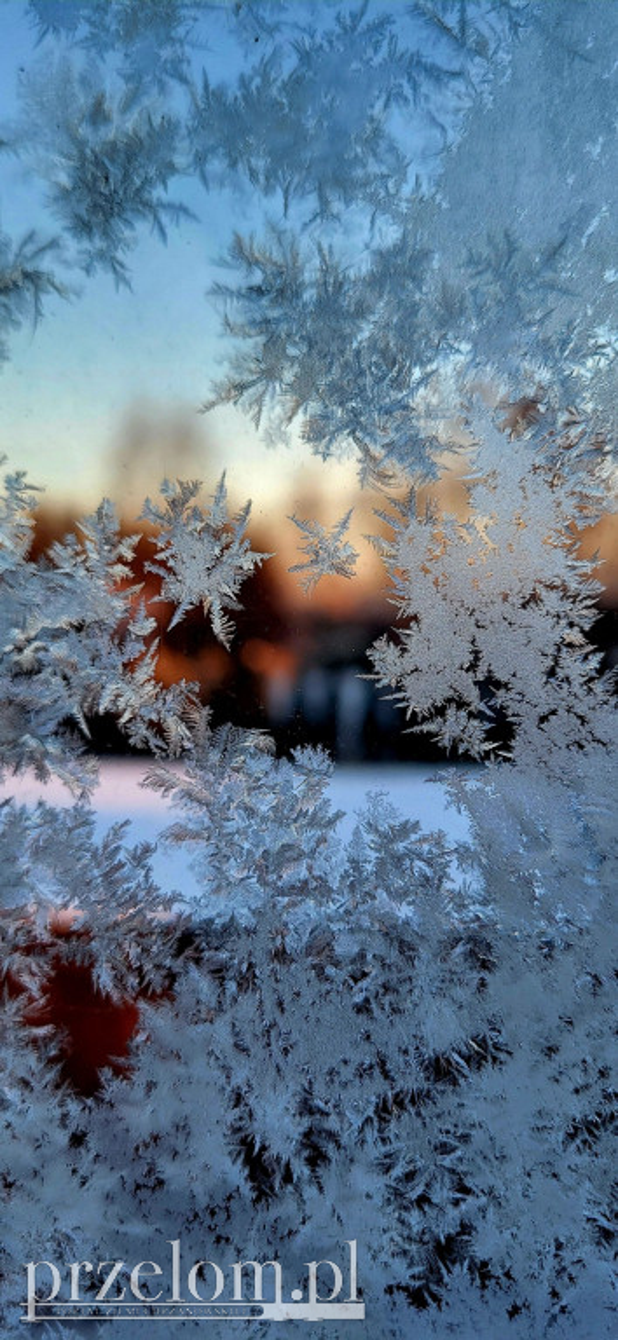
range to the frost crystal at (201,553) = 10.9 cm
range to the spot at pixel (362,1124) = 9.9 cm
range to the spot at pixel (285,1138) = 9.8 cm
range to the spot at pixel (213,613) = 11.0 cm
